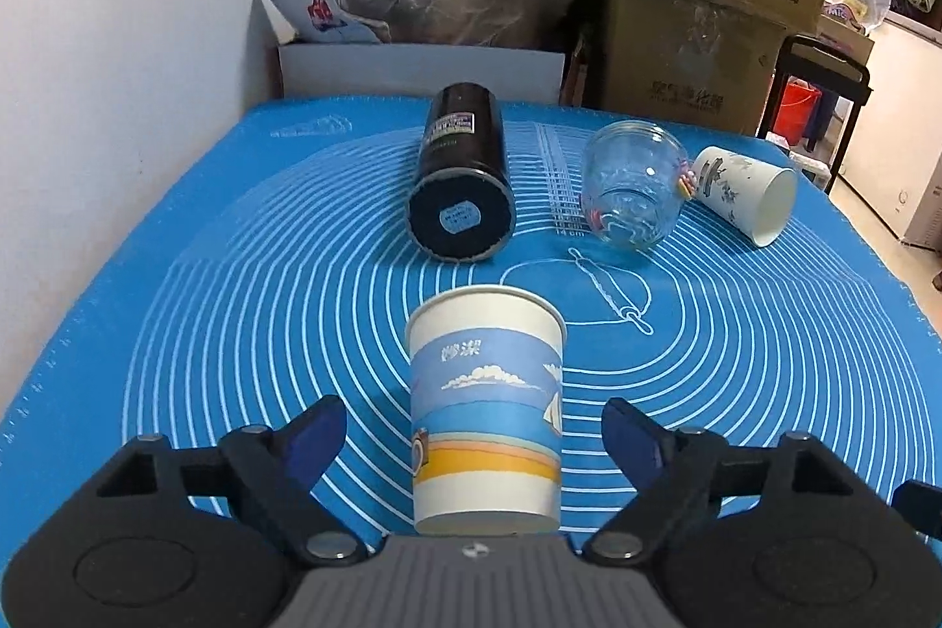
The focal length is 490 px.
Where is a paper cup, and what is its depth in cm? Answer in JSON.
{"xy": [485, 410], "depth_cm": 15.4}
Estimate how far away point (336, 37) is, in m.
0.51
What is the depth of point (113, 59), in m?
0.27
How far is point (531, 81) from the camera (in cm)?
53.3
